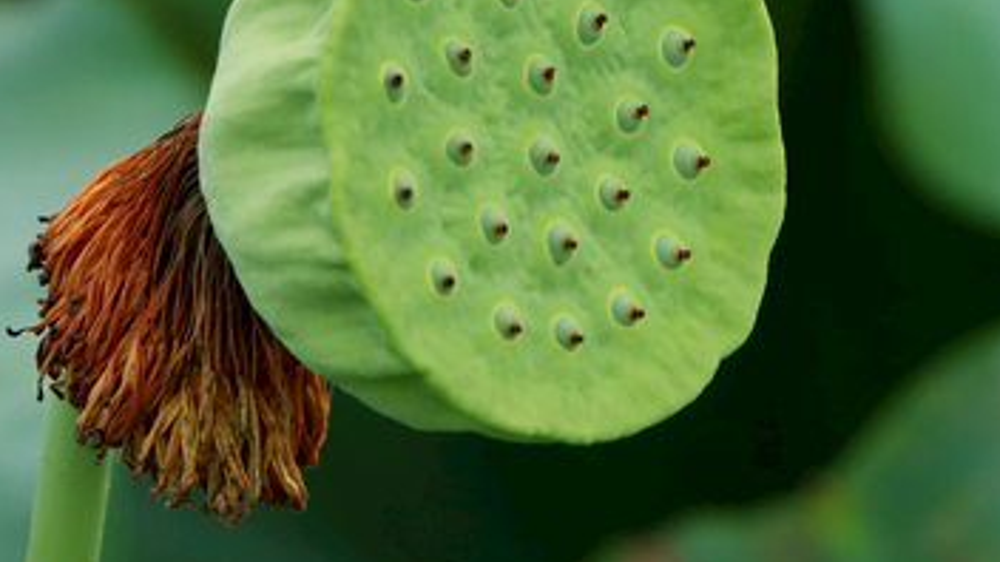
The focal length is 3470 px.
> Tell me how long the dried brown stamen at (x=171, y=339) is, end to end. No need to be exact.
5 centimeters
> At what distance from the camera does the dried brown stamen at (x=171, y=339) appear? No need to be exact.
45 centimeters
